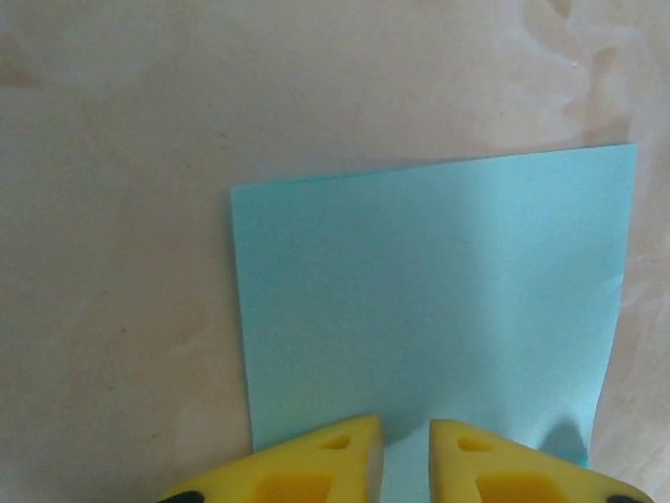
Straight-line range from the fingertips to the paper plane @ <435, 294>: 2.8 cm.
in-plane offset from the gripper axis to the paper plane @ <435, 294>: Right 0.6 cm; up 2.5 cm.
